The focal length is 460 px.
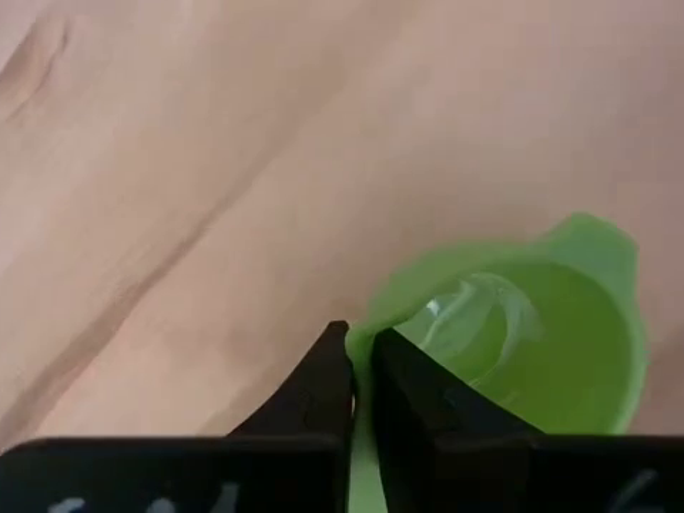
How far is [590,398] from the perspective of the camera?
0.118 metres

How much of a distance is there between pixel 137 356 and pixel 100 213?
5.1cm

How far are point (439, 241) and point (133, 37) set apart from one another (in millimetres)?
115

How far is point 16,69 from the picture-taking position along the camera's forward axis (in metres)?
0.150

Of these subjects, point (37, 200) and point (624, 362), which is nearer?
point (624, 362)

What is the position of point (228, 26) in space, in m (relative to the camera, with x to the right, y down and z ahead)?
(-0.034, -0.070, 0.136)

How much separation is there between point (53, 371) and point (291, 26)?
14.7 cm

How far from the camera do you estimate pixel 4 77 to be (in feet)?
0.498

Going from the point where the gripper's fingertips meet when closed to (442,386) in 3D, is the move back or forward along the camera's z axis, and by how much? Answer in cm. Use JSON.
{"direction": "back", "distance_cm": 3.8}

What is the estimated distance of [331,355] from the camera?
0.084 metres

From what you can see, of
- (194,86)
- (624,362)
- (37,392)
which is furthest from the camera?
(37,392)

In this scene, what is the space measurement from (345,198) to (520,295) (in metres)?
0.055

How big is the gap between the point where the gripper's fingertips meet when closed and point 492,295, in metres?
0.039

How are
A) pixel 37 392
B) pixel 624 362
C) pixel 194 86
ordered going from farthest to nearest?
pixel 37 392, pixel 194 86, pixel 624 362

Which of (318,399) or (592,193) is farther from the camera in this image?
(592,193)

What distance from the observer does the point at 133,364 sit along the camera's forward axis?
15.7 centimetres

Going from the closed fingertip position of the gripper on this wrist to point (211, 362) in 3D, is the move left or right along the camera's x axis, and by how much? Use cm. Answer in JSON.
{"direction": "left", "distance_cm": 4.8}

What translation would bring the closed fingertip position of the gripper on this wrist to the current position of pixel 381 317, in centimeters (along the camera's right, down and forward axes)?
(0.7, -0.2, 2.1)

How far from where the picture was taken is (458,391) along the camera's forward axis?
0.070 m

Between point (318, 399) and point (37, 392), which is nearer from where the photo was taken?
point (318, 399)

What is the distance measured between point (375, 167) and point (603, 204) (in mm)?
62

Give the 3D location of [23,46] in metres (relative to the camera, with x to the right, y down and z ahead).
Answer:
(-0.109, -0.072, 0.149)

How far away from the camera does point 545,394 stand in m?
0.123

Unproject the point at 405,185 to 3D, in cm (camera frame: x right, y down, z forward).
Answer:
(1.8, -2.0, 13.3)

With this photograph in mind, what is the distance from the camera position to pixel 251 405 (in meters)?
0.150

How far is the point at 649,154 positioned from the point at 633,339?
48 mm

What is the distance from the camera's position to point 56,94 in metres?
0.149
